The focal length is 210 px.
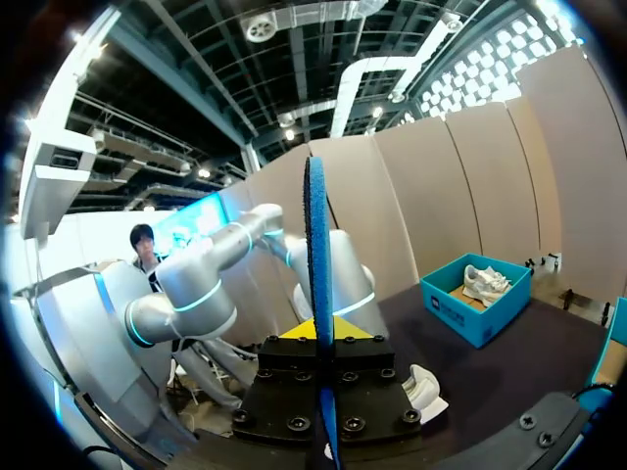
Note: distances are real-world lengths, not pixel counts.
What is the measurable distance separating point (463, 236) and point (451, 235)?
0.15m

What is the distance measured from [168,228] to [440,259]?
2.95 metres

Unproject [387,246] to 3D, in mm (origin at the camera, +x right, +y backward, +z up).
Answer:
(572, -1908, -50)

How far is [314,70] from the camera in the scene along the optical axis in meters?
3.57

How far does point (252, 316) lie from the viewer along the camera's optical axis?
6.943 feet

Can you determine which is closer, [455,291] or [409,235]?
[455,291]

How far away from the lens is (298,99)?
453.1 cm

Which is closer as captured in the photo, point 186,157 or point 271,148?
point 186,157

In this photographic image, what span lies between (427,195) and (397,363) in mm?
1736

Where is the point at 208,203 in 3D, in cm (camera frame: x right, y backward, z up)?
(-113.9, -171.5, 36.2)

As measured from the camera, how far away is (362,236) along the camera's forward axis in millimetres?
1790

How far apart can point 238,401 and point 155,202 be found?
6342 millimetres

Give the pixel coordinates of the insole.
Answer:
[317, 245]

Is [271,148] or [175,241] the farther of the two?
[271,148]

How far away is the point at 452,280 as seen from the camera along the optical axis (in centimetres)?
79.4

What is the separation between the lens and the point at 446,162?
5.593 feet

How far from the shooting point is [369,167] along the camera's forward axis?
183.3cm

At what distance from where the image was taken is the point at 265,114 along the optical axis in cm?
486.4
